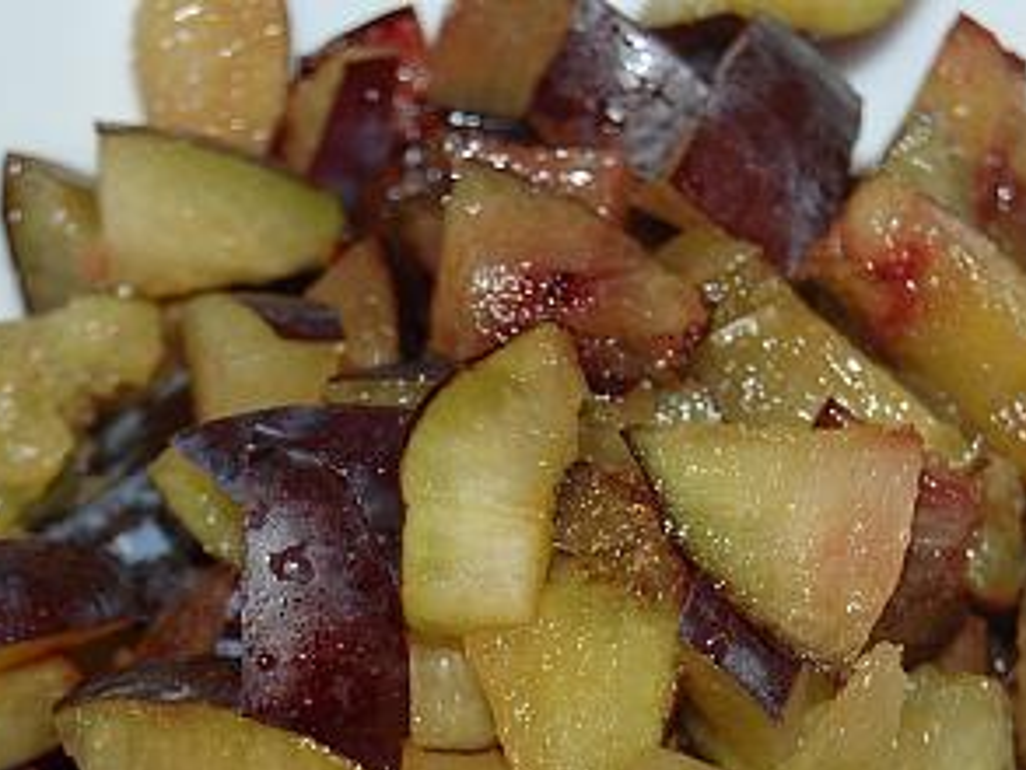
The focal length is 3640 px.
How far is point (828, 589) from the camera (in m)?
0.329
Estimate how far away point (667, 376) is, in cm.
35.1
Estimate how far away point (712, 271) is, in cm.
35.9
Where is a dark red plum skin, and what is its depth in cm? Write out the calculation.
Position in the image: (323, 621)
Opposite edges: (288, 470), (365, 768)
Apparent size = √((365 - 288)² + (768 - 470)²) = 308 px
Actual size ≈ 2.7 cm
Distance from the camera = focal length × actual size / apparent size = 3640 × 2.7 / 308 = 31.9 cm
